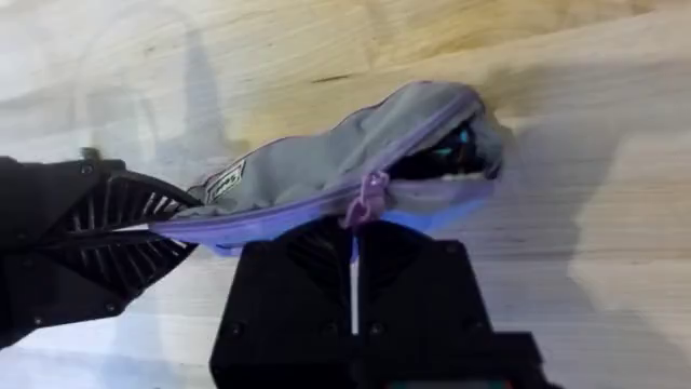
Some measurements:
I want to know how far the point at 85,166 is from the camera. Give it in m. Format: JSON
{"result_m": 0.211}

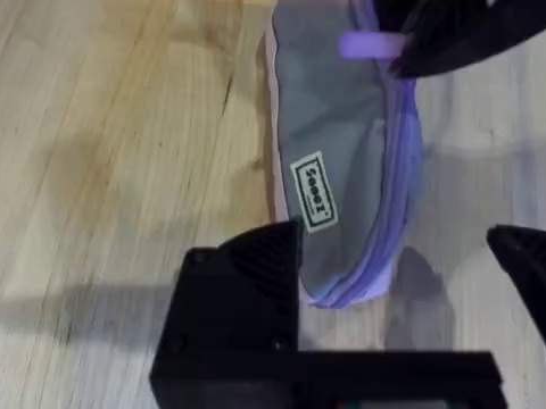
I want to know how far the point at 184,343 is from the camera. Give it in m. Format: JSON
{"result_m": 0.125}

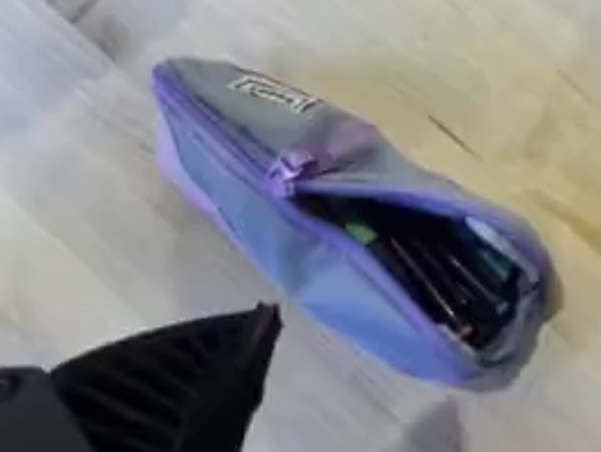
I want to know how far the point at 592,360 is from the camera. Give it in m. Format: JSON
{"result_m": 0.406}

